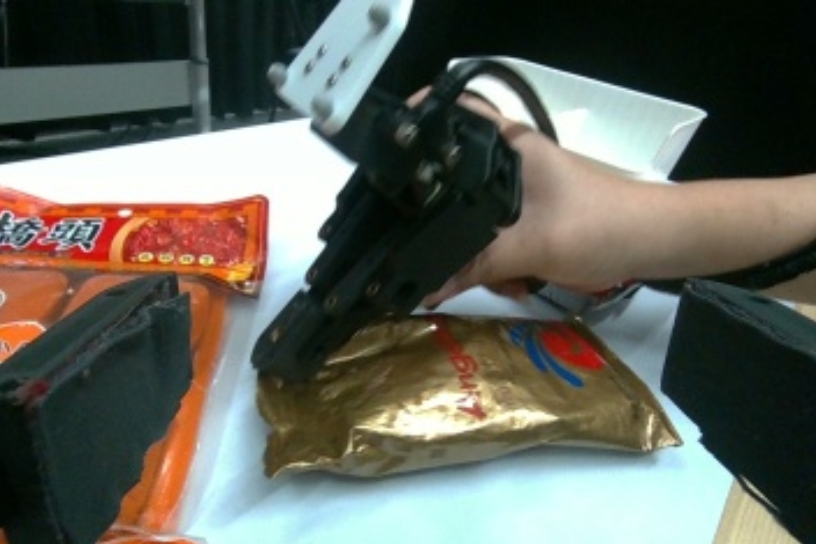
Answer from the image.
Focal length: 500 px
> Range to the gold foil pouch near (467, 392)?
Close to 8.2 inches.
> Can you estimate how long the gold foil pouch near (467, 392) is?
Roughly 7.0 inches.
